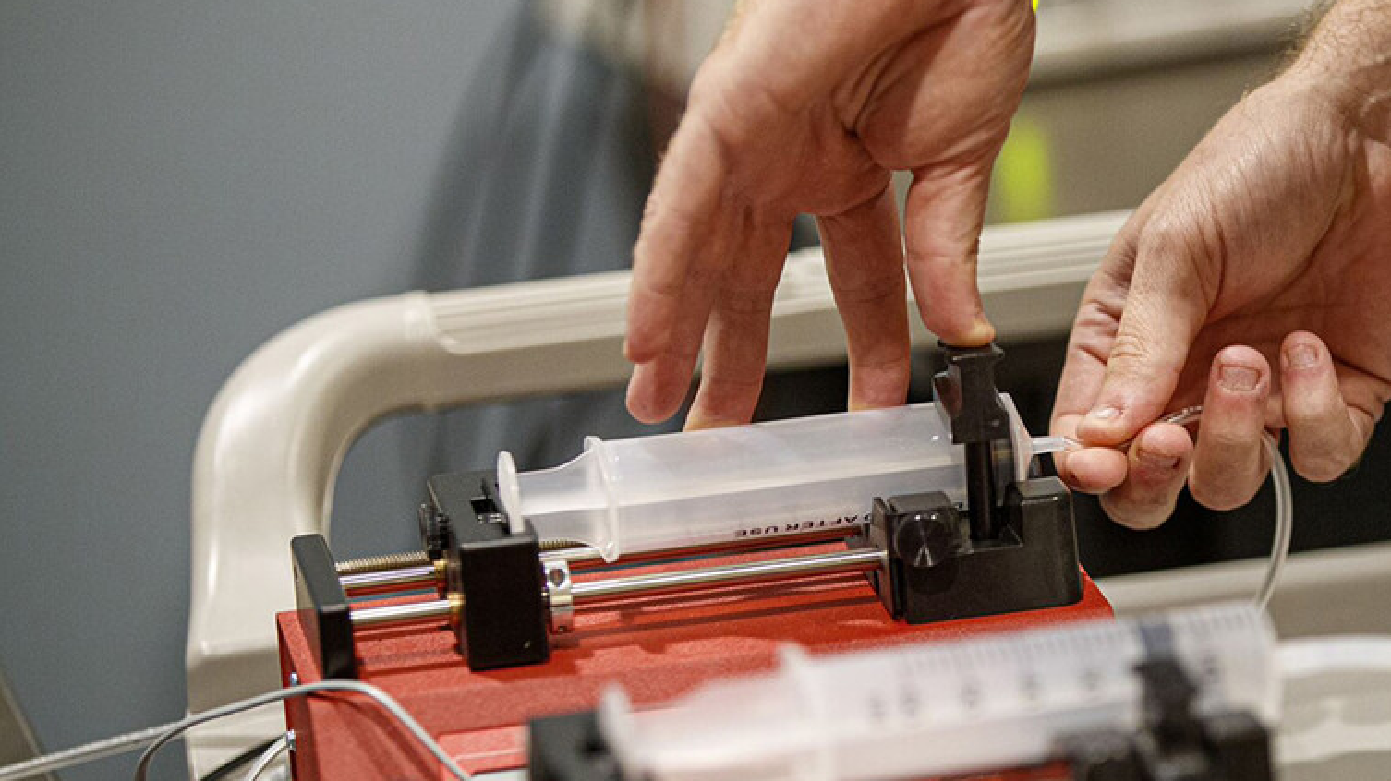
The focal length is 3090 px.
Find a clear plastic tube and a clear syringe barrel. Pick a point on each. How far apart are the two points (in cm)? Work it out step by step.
Clear plastic tube: pixel (741, 477), depth: about 89.6 cm
Clear syringe barrel: pixel (933, 706), depth: about 68.4 cm
Gap in the image plane: about 7.7 cm
Depth gap = 89.6 - 68.4 = 21.2 cm
Straight-line distance = sqrt(gap in the image plane^2 + depth gap^2) = sqrt(7.7^2 + 21.2^2) = 22.6 cm
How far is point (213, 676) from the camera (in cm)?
102.9
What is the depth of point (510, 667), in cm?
82.9
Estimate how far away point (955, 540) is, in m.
0.854
